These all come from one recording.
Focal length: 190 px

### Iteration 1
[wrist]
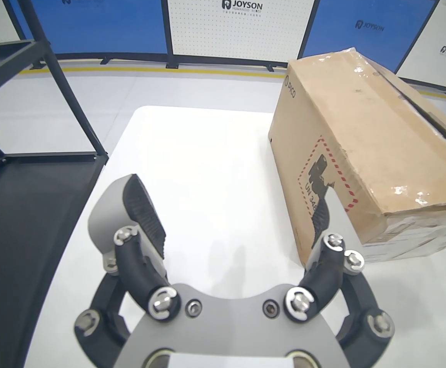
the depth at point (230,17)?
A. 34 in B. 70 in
B
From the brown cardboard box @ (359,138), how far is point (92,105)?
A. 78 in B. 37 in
A
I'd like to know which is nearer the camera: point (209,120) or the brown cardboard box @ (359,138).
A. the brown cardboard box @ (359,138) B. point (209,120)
A
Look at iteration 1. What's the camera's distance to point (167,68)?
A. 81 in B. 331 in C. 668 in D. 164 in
A
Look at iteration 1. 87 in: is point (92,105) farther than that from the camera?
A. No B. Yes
A

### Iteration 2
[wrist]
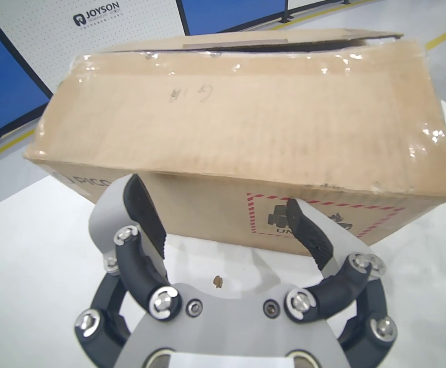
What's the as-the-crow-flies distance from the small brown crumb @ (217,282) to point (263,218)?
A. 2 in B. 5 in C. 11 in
B
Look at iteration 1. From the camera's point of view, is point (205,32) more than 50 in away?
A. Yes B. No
A

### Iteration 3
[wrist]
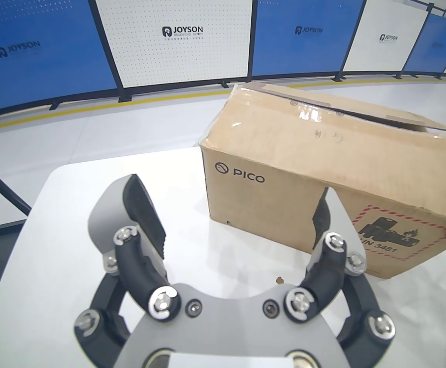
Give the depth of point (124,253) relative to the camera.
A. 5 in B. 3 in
B
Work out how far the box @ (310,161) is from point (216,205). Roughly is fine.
6 in.
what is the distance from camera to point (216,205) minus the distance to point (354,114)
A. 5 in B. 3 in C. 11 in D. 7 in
B
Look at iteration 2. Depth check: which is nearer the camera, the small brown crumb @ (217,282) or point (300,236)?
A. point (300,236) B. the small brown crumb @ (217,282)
A
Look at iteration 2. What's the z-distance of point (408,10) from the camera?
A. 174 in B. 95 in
B
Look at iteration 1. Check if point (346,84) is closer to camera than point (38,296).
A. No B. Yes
B
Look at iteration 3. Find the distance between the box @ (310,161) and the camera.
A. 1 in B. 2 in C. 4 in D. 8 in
D
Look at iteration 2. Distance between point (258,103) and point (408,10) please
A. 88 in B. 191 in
B
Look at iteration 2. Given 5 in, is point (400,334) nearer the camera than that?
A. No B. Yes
A
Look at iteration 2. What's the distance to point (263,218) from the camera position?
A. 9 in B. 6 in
B
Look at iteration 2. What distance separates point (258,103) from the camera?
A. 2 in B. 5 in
B
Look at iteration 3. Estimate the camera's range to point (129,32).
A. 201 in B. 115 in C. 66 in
C
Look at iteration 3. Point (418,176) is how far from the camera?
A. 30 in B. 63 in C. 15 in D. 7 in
D
